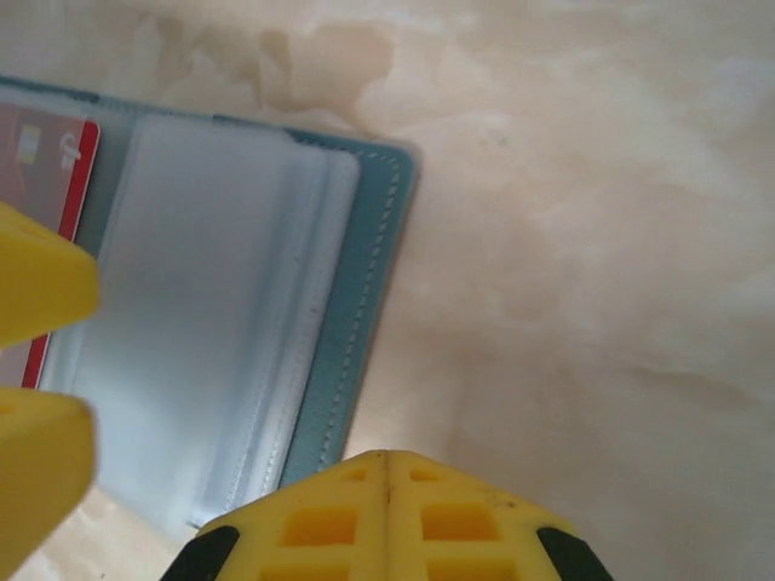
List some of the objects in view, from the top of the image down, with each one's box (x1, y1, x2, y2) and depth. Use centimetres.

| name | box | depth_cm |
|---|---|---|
| teal leather card holder | [0, 77, 418, 531] | 11.7 |
| red bank card | [0, 102, 99, 387] | 13.5 |

